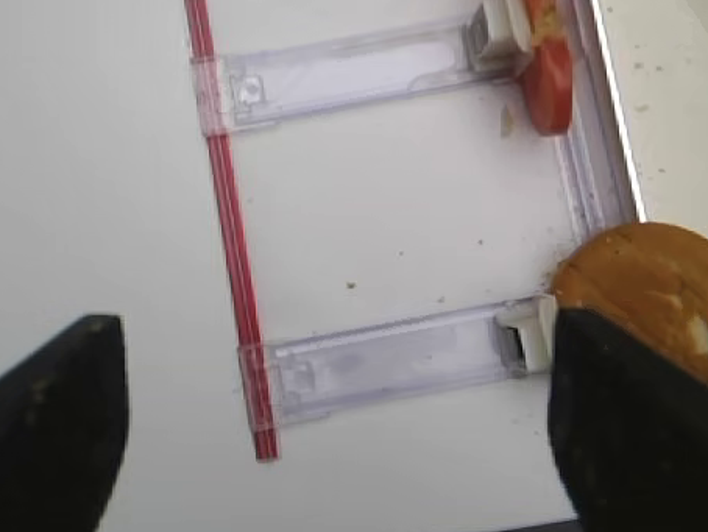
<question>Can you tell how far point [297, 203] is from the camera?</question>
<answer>about 36.8 centimeters</answer>
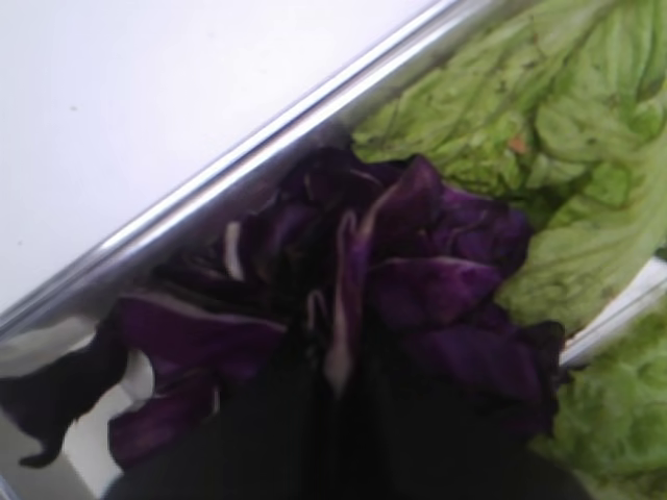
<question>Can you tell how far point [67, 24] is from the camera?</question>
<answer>about 14.0 centimeters</answer>
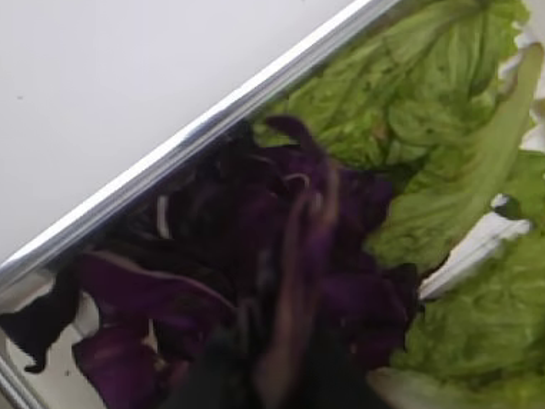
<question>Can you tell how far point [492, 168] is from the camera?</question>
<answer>about 21.4 centimeters</answer>
